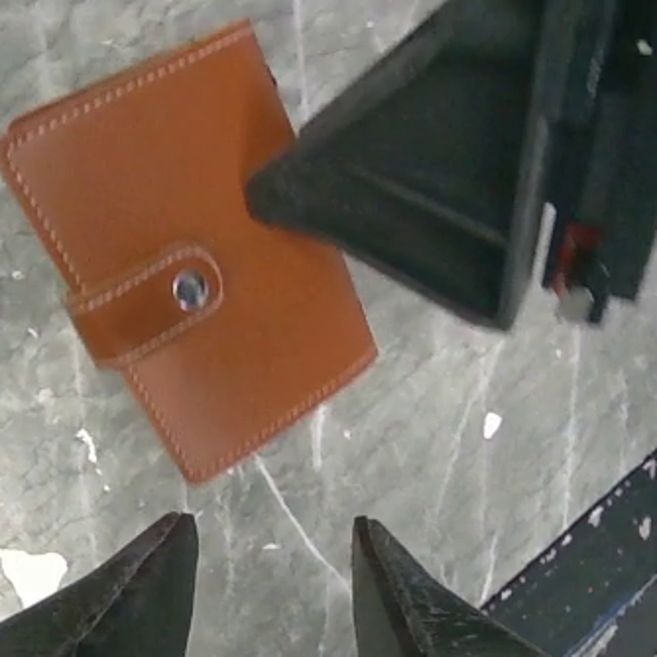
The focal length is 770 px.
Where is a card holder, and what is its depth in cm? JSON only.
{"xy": [178, 238], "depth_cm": 20.2}
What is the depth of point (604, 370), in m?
0.331
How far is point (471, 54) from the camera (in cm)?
14.5
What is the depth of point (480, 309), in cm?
17.7
